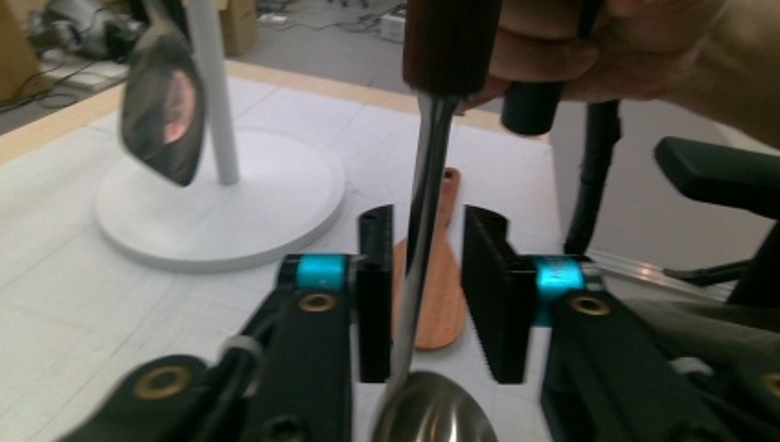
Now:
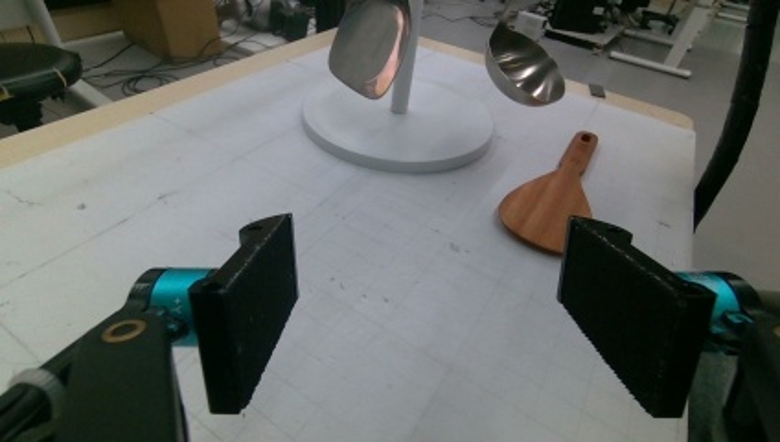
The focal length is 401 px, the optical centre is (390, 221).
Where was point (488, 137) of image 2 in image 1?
[341, 195]
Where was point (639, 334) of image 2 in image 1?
on the gripper
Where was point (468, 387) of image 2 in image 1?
out of view
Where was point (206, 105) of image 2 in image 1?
out of view
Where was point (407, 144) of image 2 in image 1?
[239, 229]
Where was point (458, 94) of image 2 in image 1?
[304, 144]
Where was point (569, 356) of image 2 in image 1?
out of view
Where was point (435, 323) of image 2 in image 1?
out of view
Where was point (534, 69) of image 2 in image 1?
moved
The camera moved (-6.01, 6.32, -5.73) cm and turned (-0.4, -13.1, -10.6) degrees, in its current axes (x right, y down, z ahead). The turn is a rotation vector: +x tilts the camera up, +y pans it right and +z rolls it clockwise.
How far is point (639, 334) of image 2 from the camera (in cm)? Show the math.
Same point in image 1: it moves with the camera, so can't triangulate
Estimated depth: about 7.3 cm
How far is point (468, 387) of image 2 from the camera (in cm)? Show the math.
Same point in image 1: out of view, so can't triangulate
Estimated depth: about 22.2 cm
